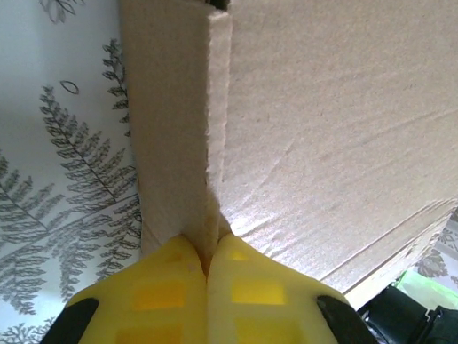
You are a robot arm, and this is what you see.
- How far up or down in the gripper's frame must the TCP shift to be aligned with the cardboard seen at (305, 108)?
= Up: 0.036 meters
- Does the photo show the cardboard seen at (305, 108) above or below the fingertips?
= Above
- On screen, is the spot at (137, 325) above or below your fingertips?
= Below
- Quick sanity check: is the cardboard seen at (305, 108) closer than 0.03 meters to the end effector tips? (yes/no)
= No
